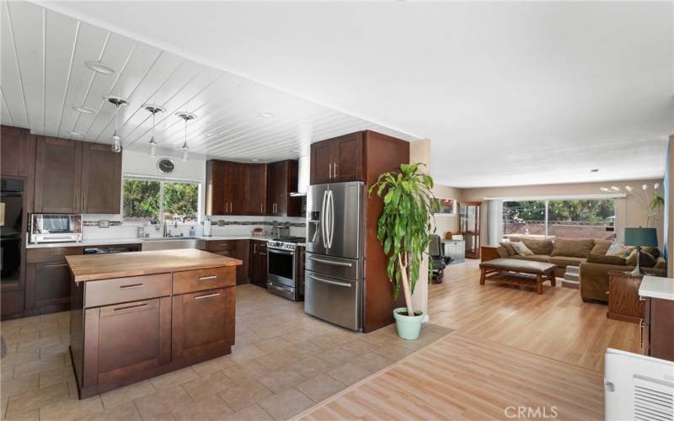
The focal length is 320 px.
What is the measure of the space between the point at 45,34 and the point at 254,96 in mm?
1367

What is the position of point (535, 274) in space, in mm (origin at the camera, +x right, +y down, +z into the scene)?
(3657, 1173, 5855)

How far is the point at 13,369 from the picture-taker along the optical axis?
2619mm

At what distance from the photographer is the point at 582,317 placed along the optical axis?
14.2 feet

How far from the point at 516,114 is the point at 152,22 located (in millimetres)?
3201

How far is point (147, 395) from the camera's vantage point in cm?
227

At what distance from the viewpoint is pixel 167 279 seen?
99.6 inches

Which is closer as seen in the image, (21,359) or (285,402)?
(285,402)

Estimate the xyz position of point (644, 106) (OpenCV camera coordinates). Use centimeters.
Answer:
(277, -94, 286)

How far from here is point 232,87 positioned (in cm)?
264

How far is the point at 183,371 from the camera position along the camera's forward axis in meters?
2.61

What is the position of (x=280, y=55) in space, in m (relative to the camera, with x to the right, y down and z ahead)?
(-0.38, -1.05, 2.14)

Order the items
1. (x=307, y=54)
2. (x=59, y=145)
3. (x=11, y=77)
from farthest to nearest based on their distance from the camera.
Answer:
(x=59, y=145) → (x=11, y=77) → (x=307, y=54)

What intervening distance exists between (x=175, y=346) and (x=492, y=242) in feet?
32.7

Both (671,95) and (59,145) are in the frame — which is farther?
(59,145)

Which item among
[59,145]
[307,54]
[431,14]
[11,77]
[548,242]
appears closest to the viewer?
[431,14]

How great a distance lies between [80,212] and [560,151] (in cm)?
711

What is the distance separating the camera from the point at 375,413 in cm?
212

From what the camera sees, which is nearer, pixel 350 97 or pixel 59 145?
pixel 350 97

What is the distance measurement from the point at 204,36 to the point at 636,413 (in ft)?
8.76

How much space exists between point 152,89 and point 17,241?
3.03 metres

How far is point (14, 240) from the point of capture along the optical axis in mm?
3893

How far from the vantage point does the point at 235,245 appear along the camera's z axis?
5.83 m
